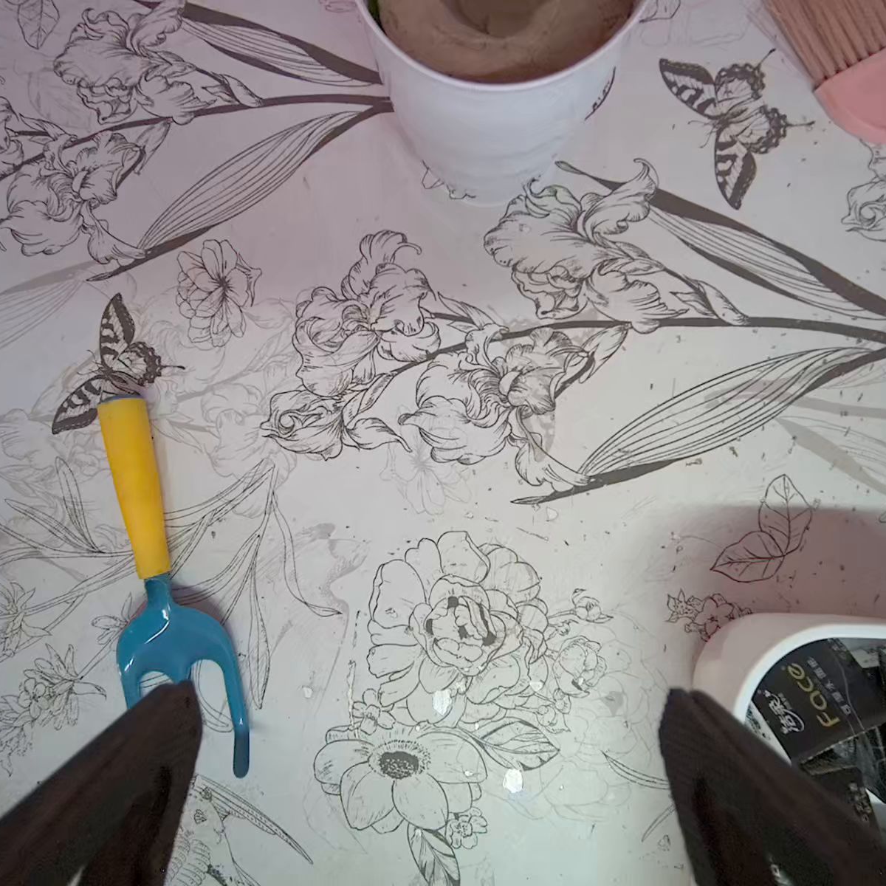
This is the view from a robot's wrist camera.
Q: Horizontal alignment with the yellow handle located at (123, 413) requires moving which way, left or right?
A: left
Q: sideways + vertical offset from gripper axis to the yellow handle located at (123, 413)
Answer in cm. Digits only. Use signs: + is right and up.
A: [-18.5, -3.4]
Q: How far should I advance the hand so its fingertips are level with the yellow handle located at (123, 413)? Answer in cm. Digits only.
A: 20.6
